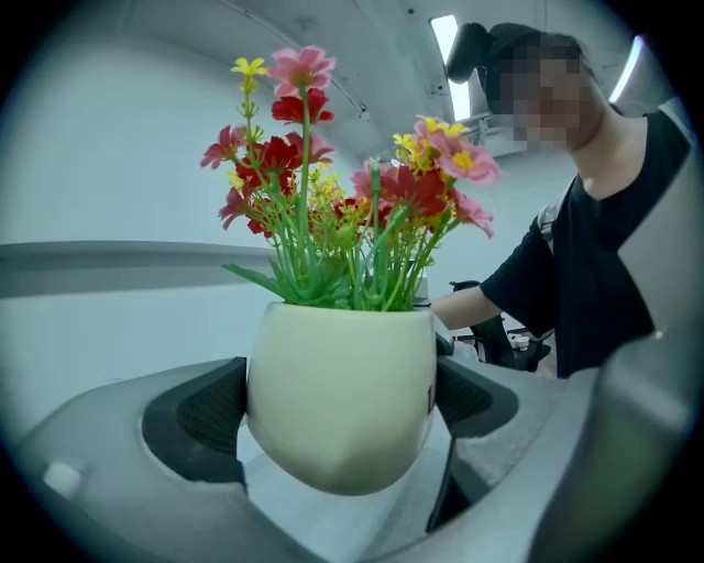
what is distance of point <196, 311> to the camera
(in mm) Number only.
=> 607
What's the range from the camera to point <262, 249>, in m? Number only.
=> 0.812
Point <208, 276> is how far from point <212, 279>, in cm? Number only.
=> 2.8
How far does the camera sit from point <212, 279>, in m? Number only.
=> 0.699
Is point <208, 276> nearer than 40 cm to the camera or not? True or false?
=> false
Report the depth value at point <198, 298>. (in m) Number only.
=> 0.628
